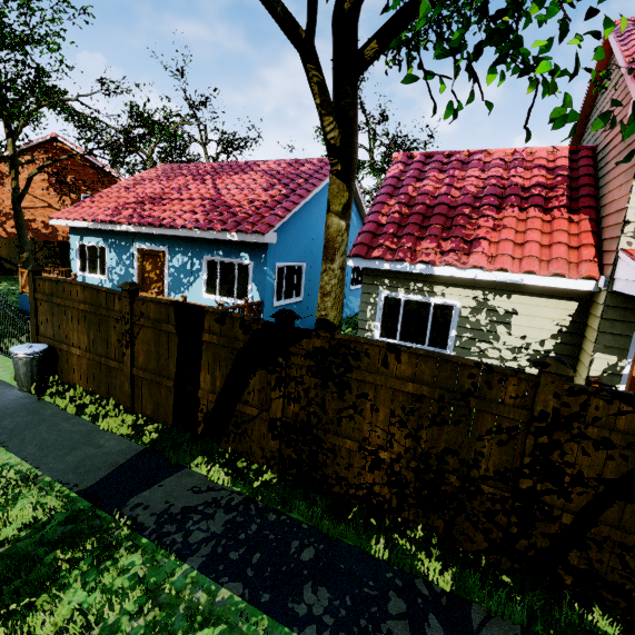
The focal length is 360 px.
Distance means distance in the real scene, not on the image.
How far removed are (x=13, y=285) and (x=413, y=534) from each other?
74.8 feet

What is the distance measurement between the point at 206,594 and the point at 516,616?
3207mm

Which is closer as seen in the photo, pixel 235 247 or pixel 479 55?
pixel 479 55

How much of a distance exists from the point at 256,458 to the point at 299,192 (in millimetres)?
8557

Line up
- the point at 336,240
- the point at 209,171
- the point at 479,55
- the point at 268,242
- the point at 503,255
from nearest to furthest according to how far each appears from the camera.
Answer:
the point at 479,55, the point at 336,240, the point at 503,255, the point at 268,242, the point at 209,171

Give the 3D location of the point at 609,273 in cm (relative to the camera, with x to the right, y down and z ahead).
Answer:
(538, -83, 671)

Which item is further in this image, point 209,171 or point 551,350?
point 209,171

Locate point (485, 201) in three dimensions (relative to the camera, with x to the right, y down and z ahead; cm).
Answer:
(423, -294, 907)

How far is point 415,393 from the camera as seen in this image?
449 centimetres

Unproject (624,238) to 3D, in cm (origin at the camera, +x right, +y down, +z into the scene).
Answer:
(548, -142, 651)

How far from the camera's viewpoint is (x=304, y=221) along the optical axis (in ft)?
40.4

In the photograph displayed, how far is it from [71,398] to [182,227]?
6.10m

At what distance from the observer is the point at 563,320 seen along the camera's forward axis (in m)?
7.85

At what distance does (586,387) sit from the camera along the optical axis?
3723 millimetres

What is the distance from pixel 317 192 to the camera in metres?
12.9

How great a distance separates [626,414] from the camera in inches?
143

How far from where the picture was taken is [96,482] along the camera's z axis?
5151 mm

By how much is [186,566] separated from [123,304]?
4543 mm

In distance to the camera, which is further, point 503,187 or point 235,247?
point 235,247

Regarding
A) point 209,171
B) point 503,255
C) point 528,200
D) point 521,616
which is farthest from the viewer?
point 209,171

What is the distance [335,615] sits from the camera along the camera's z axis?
3.67 meters

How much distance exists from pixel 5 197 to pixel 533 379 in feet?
114

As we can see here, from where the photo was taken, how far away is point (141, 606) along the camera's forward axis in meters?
3.57
